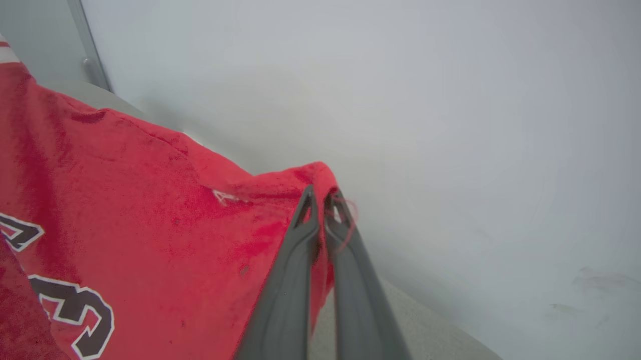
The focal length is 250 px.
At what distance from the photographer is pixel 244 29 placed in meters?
0.44

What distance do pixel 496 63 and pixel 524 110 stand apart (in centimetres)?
7.4

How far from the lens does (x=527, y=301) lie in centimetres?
45.3

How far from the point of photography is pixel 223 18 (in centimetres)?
44.6

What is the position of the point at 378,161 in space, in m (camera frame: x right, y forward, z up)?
(0.111, 0.450, 0.030)

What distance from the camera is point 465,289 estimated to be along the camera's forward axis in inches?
20.02

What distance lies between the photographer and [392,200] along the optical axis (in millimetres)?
478

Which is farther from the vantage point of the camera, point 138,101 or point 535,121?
point 138,101

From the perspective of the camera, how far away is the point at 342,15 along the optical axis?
1.161 ft

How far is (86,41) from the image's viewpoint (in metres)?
0.72

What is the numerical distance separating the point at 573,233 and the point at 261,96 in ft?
1.93

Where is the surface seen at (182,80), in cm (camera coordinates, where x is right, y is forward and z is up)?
(-33.4, 58.7, 23.8)

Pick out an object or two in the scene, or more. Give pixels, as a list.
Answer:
- garment (149, 209)

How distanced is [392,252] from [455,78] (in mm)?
382

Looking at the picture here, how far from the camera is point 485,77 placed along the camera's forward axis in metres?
0.31

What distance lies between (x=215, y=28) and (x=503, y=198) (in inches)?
23.51

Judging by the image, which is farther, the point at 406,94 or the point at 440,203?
the point at 440,203

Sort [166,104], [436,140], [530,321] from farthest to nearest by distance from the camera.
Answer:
[166,104]
[530,321]
[436,140]
